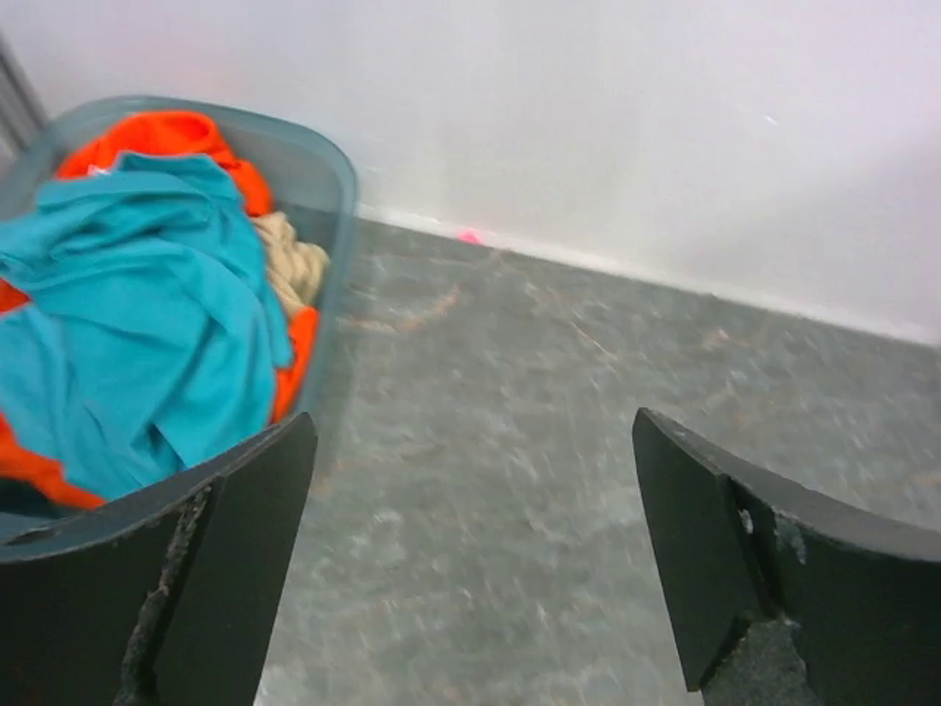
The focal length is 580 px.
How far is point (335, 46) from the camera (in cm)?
42.9
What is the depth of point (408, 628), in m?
0.40
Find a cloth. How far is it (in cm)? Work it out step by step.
Pixel: (299, 264)
Endpoints: (269, 213), (313, 298)
Size in the image = √((313 − 269)² + (298 − 213)²) = 96 px
True size ≈ 8.1 cm
Depth = focal length × true size / size in the image = 580 × 8.1 / 96 = 48.9 cm
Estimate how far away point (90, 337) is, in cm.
36.2
